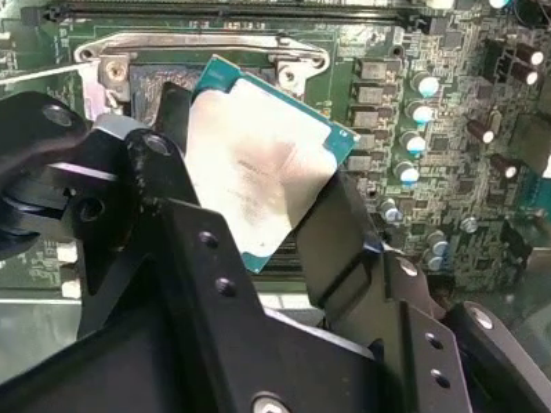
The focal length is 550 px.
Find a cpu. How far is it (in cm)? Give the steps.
Position in the image: (267, 166)
Edge pixels: (189, 119), (309, 208)
Size in pixels = √((309 - 189)² + (208 - 119)²) = 149 px
True size ≈ 4.1 cm
Depth = focal length × true size / size in pixels = 550 × 4.1 / 149 = 15.1 cm
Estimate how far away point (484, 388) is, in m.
0.103
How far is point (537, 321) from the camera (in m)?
0.223
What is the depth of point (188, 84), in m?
0.224
